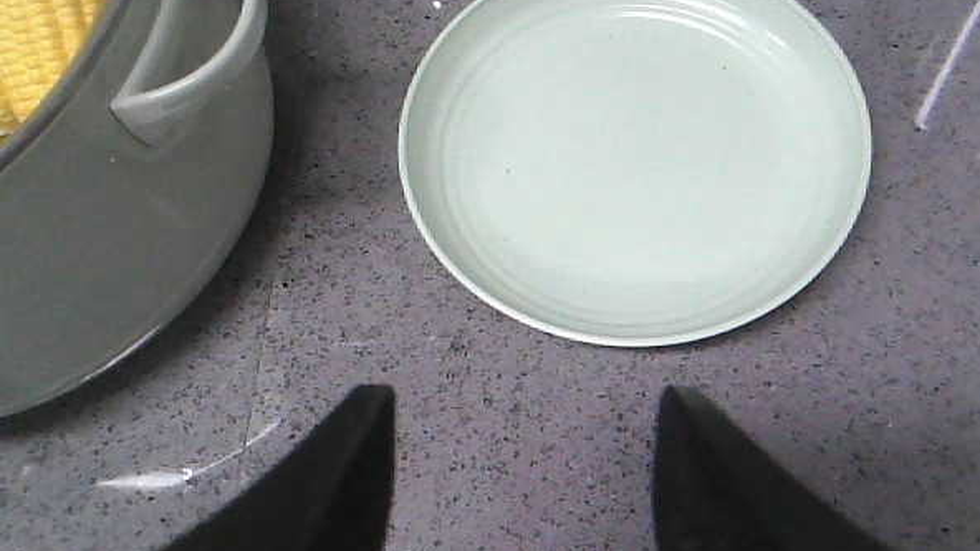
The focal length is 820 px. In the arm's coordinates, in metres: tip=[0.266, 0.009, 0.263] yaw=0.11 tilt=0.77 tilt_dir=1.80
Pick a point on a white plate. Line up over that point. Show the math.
White plate: at (638, 134)
Where the gripper would land: (579, 533)
Offset right in the picture ≈ 0.028 m
Offset up in the picture ≈ 0.169 m
Picture right, in the arm's axes = (cos(yaw), sin(yaw)) = (cos(0.11), sin(0.11)) = (0.994, 0.110)
Picture up, in the arm's axes = (-sin(yaw), cos(yaw)) = (-0.110, 0.994)
Move = offset right × picture right + offset up × picture up = 0.028 × (0.994, 0.110) + 0.169 × (-0.110, 0.994) = (0.009, 0.171) m
New position = tip + move = (0.266, 0.009) + (0.009, 0.171) = (0.275, 0.180) m
Distance to move = √(0.009² + 0.171²) = 0.171 m
Lined up already (within 0.02 m)? 0.171 ≥ 0.02, so no
